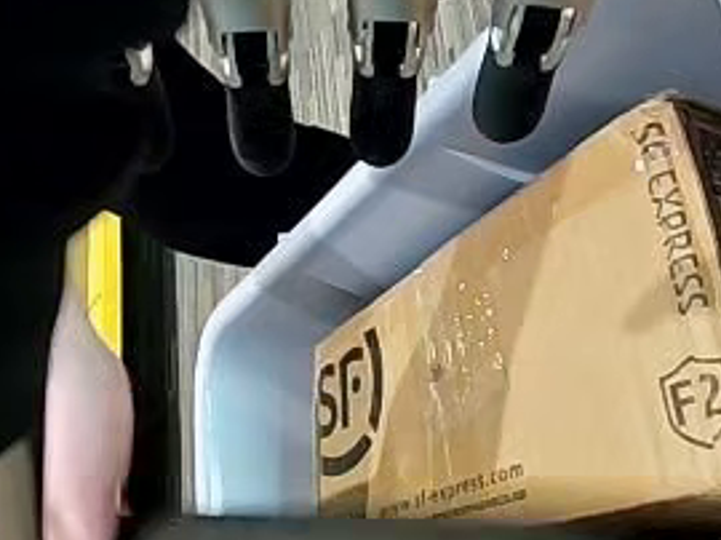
Input: How far away does the point at <543, 490> sit from the point where this was shot? Measure in inches. No need to be exact. Spell it out.
Output: Eleven inches
Input: How far away does the point at <247, 94> sit from the point where this was shot? Measure in inches. No need to be exact. Spell it out.
Output: Six inches
Input: How far away does the point at <391, 73> sit from the point where this was shot? Measure in inches. No need to be exact. Spell it out.
Output: Six inches
Input: How far away does the point at <546, 137> sit from the point where this was shot? Measure in inches. No need to be exact. Spell it out.
Output: Twelve inches
Input: How far away does the point at <527, 164> sit from the point where this was shot? Measure in inches. No need to be exact. Spell it out.
Output: Thirteen inches
Input: How far away does the point at <636, 525> sit from the point where this was shot? Measure in inches. No need to be exact. Spell it out.
Output: Eleven inches
Input: If I'm looking through this camera, how far away is the point at <268, 498>? Measure in inches. No need to be exact. Spell it out.
Output: Nineteen inches
Input: How far is the point at <543, 490> located from the point at <546, 137>? Measure in inches. No need to be exact. Spell it out.
Output: Five inches
